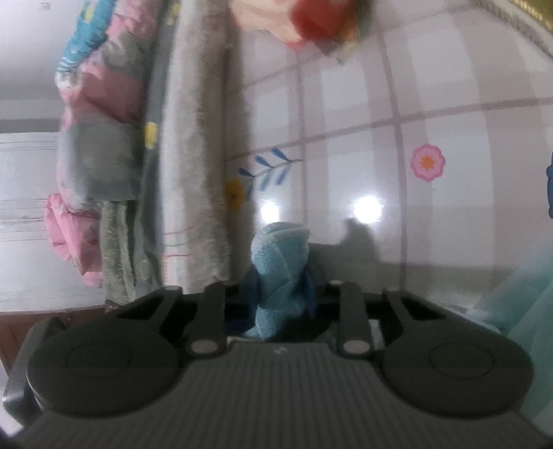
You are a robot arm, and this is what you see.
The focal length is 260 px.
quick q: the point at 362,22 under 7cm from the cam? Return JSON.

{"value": false}

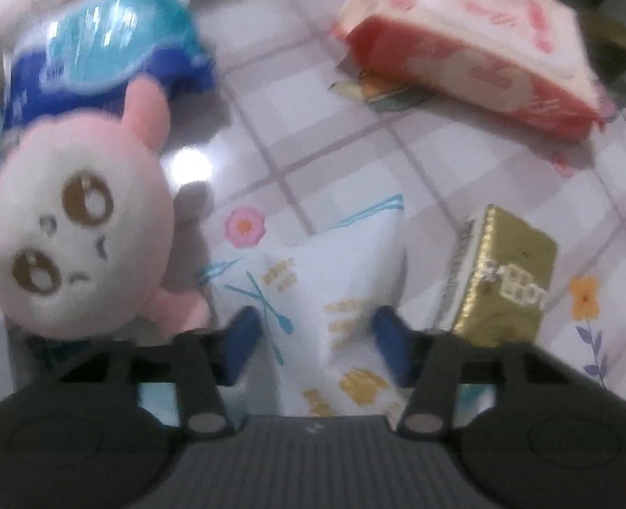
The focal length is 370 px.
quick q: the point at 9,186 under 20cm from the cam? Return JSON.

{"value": true}

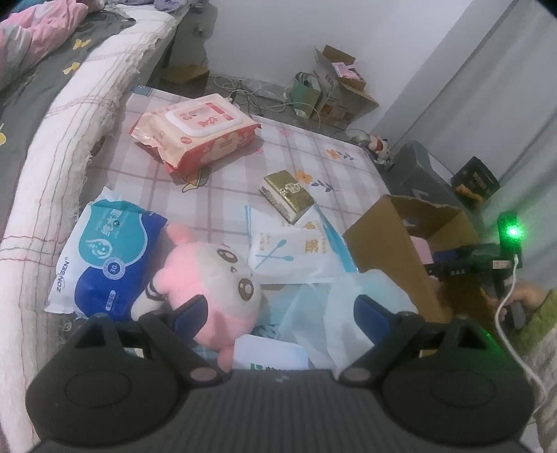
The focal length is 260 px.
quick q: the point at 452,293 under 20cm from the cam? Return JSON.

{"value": false}

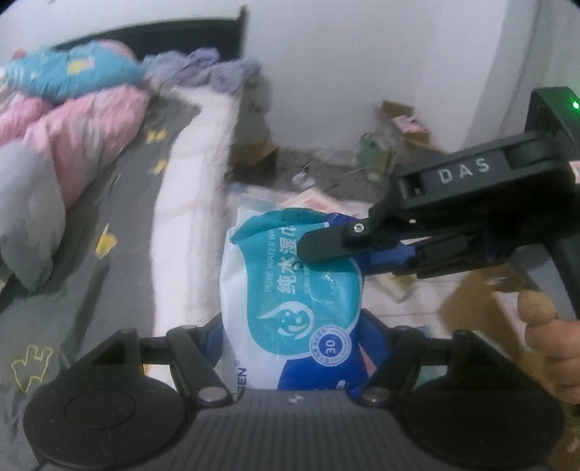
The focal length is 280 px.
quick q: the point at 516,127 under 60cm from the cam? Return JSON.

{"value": false}

